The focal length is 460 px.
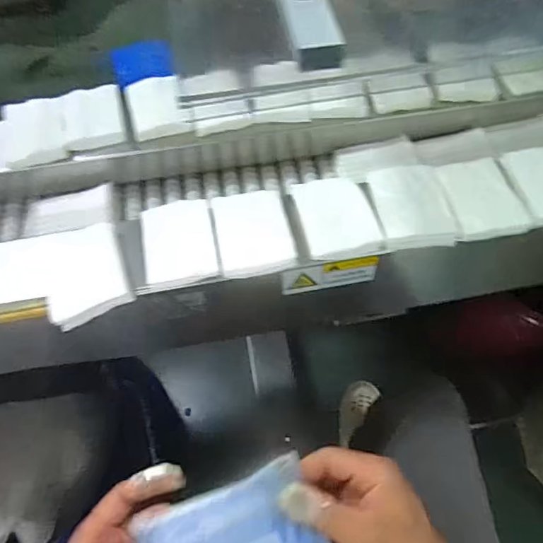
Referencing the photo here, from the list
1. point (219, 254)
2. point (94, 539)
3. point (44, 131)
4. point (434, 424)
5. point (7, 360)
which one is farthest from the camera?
point (7, 360)

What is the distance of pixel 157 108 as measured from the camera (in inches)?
23.27

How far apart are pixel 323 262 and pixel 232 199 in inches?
4.98

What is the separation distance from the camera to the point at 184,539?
1.134ft

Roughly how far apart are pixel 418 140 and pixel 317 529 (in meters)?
0.494

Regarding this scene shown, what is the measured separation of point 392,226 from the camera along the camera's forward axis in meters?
0.478

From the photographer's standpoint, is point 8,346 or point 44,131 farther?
point 8,346

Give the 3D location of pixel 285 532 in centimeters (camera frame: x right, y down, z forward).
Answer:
(1.0, 19.6, 34.2)

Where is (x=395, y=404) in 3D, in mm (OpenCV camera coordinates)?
(185, 198, 680)

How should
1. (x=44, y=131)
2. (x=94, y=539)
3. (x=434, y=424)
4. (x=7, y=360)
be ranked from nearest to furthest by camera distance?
(x=94, y=539) → (x=44, y=131) → (x=434, y=424) → (x=7, y=360)

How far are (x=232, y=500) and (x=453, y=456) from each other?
1.283 feet

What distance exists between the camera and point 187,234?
1.578ft

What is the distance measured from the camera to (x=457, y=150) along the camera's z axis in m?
0.591

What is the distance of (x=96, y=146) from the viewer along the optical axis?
0.583 meters

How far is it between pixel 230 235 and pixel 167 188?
19.7cm

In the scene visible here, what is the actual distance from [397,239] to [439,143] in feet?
0.699

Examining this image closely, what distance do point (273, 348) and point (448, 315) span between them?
20.50 inches

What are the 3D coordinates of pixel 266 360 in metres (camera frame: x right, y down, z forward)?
(-0.014, 0.240, 1.224)

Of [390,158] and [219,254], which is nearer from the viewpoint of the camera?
[219,254]

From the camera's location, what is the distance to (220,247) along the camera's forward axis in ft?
1.551

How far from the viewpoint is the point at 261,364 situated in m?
1.223

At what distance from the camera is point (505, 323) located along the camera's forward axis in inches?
44.26

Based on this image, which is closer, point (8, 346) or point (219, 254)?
point (219, 254)
